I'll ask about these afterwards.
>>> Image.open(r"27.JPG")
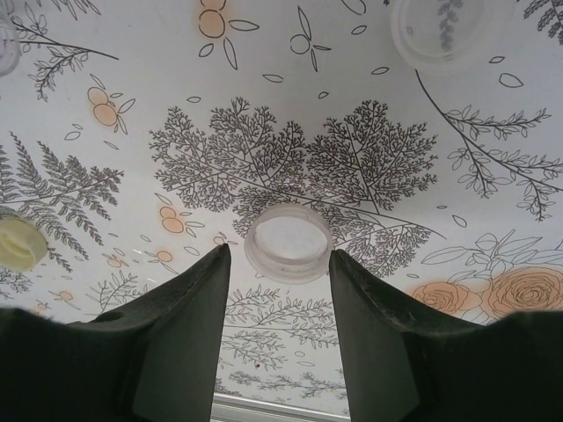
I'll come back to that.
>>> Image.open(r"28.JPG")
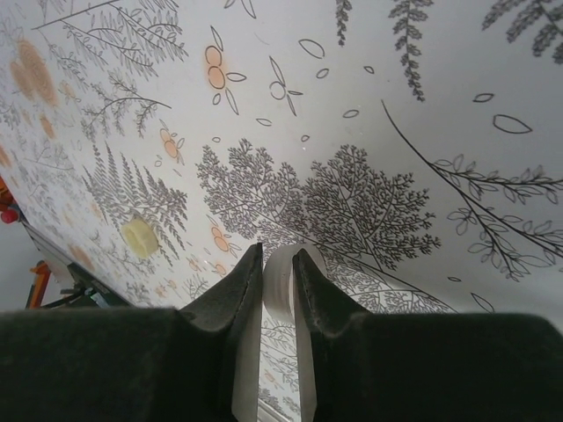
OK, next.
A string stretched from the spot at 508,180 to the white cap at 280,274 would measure 8.5 cm.
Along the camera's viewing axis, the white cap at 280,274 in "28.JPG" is 14.0 cm out.
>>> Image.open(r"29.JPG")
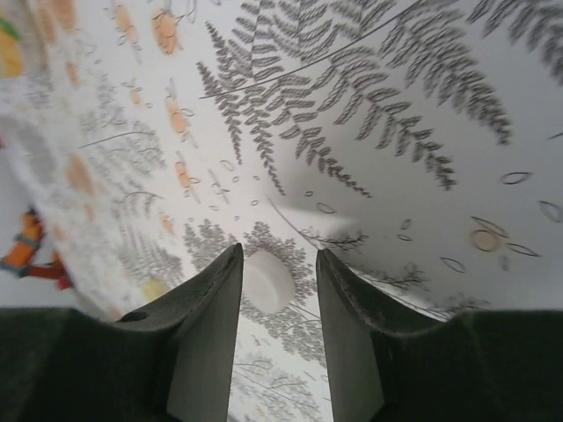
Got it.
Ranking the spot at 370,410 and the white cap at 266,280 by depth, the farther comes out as the white cap at 266,280.
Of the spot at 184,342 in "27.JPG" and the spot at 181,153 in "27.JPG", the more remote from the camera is the spot at 181,153 in "27.JPG".
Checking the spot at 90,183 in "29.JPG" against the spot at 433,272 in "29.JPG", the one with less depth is the spot at 433,272 in "29.JPG".
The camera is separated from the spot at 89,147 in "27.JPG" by 15.6 cm.
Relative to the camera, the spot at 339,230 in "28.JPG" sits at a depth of 13.7 cm.
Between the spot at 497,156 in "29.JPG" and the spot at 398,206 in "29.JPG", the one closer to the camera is the spot at 497,156 in "29.JPG".
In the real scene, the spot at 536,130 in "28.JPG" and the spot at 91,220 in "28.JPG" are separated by 36.9 cm, point to point.
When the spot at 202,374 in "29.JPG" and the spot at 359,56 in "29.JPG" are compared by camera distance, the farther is the spot at 359,56 in "29.JPG".
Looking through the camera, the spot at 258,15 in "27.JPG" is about 11.6 cm away.
